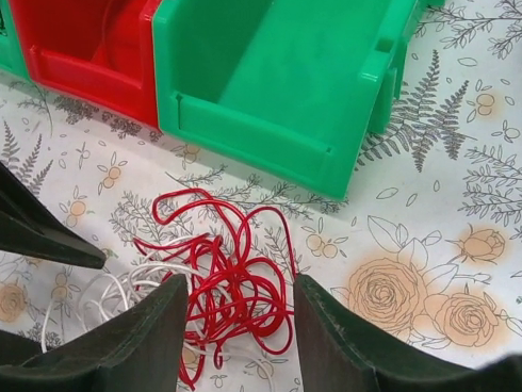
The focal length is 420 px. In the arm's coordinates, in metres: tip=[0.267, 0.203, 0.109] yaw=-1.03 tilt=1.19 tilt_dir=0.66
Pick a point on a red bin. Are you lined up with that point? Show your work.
Red bin: pixel (83, 21)
Where the gripper would land if it went straight down: (291, 312)
Offset right in the picture ~ -0.140 m
Offset up in the picture ~ 0.212 m
Picture right, in the arm's axes = (cos(yaw), sin(yaw)) = (cos(-1.03), sin(-1.03)) = (0.515, -0.857)
Picture up, in the arm's axes = (-sin(yaw), cos(yaw)) = (0.857, 0.515)
Move = offset right * picture right + offset up * picture up = -0.140 * (0.515, -0.857) + 0.212 * (0.857, 0.515) = (0.110, 0.229) m
Target = tip + move = (0.267, 0.203) + (0.110, 0.229) = (0.377, 0.432) m
Length of the move = sqrt(0.110**2 + 0.229**2) = 0.254 m
Lined up (within 0.02 m)? 0.254 >= 0.02, so no
